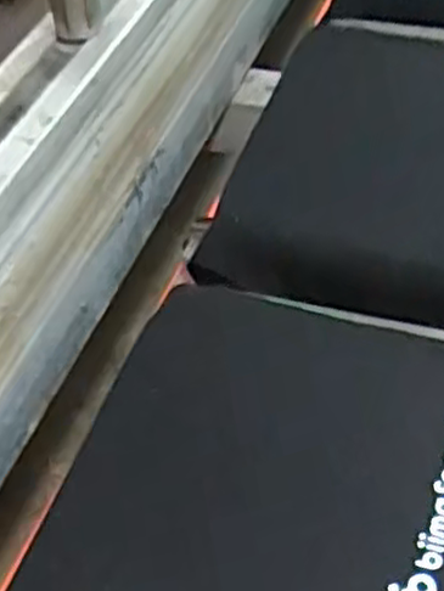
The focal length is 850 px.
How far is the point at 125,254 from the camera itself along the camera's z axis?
1.390 feet

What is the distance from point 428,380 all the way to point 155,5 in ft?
0.962

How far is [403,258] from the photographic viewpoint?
1.176 feet

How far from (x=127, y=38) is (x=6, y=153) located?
126 mm

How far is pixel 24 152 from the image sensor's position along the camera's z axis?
15.45 inches

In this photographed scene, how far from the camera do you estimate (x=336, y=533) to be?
0.267 m

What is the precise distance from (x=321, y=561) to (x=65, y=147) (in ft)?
0.801

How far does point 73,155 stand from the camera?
16.67 inches

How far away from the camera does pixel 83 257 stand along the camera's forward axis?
0.390 meters

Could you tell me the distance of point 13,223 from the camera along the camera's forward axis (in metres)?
0.379

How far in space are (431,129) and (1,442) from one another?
0.236 m

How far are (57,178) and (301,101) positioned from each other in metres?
0.124

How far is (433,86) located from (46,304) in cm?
20.8

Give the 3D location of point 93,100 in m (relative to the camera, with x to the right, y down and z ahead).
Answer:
(-0.064, -0.093, 0.439)

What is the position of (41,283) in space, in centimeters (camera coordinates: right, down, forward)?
(-7.9, -0.4, 37.5)

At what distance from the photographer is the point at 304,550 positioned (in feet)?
0.862

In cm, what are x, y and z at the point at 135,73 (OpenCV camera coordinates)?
(-4.7, -11.6, 48.4)

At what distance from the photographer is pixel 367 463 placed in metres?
0.285
